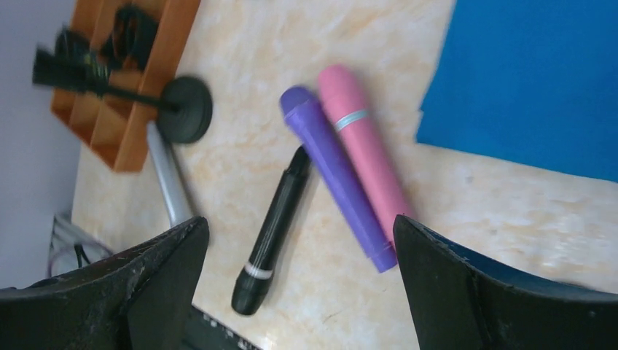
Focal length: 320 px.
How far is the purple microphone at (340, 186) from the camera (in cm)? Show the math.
Physical size ≈ 23.0 cm
Edges: (290, 88), (384, 270)
Size in pixels = sqrt((384 - 290)^2 + (270 - 88)^2) = 205 px
Depth = focal length * physical size / size in pixels = 320 * 23.0 / 205 = 35.9 cm
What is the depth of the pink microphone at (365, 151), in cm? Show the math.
Physical size ≈ 3.7 cm
Edges: (350, 158), (383, 145)
Size in pixels = sqrt((383 - 350)^2 + (158 - 145)^2) = 35 px
Depth = focal length * physical size / size in pixels = 320 * 3.7 / 35 = 33.8 cm
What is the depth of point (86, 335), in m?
0.07
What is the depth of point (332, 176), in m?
0.35
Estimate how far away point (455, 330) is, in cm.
8.9
